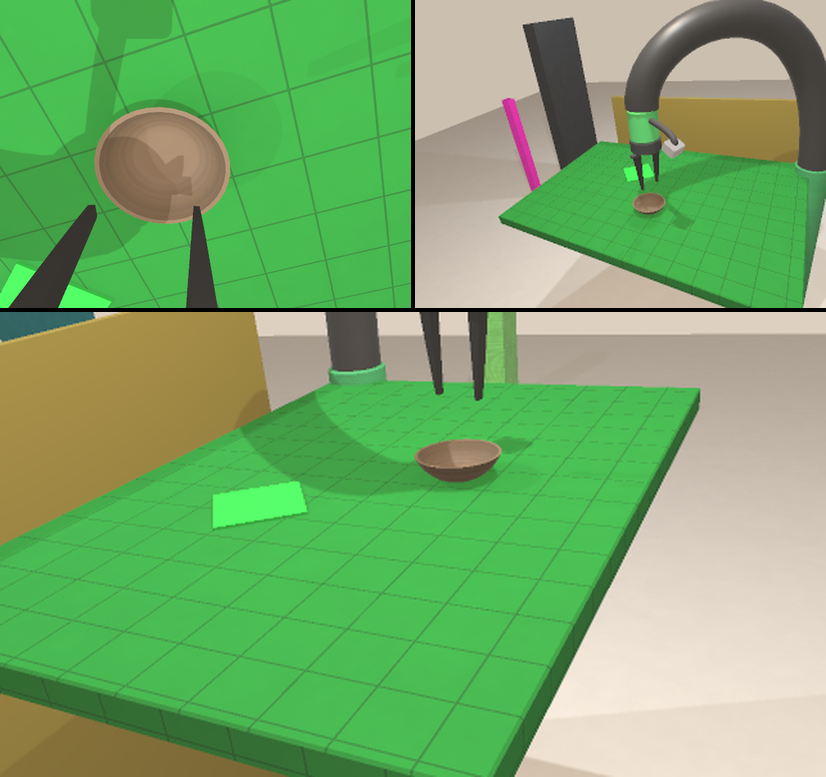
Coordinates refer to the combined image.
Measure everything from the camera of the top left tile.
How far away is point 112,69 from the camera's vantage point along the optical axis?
22.0cm

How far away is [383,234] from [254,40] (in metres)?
0.19

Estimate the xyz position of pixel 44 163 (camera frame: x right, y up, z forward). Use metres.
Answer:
(-0.117, -0.007, 0.252)

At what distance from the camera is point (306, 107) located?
0.23 metres

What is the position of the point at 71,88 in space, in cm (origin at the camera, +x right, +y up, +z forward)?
(-8.6, 4.2, 22.6)

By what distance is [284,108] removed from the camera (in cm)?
23.1

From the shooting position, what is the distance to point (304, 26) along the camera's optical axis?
0.678 ft

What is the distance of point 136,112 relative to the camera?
207mm

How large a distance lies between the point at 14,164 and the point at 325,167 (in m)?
0.23

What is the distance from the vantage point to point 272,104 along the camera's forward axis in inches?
9.05

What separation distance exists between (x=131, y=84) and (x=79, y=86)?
3.3 cm

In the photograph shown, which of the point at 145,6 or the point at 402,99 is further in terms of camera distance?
the point at 402,99

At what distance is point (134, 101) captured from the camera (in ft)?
0.75

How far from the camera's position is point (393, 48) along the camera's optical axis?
21.2 cm

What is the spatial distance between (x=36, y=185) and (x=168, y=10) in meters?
0.16

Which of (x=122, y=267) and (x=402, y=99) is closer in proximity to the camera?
(x=402, y=99)
